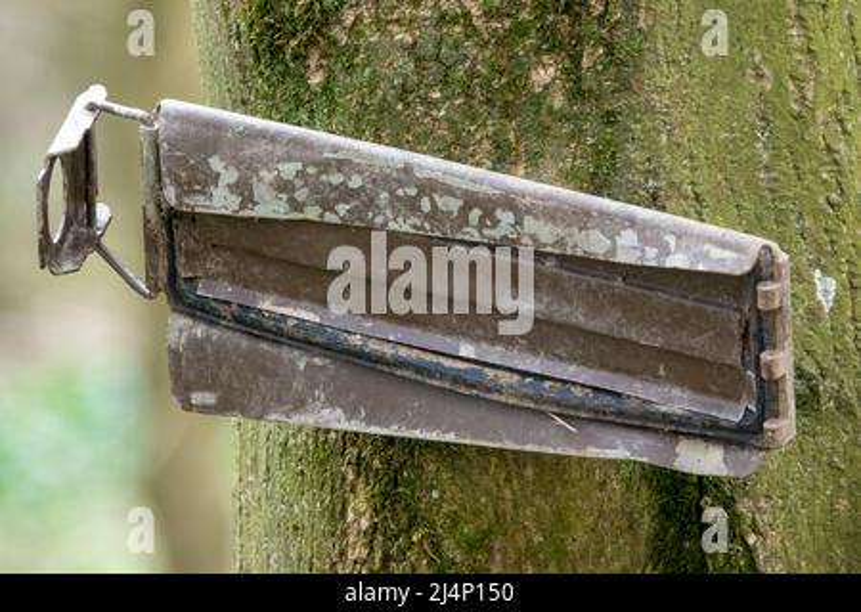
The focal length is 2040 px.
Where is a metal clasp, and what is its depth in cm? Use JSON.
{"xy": [81, 192], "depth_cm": 67.4}
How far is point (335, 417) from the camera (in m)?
0.684
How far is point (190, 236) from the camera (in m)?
0.681
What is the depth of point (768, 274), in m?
0.625
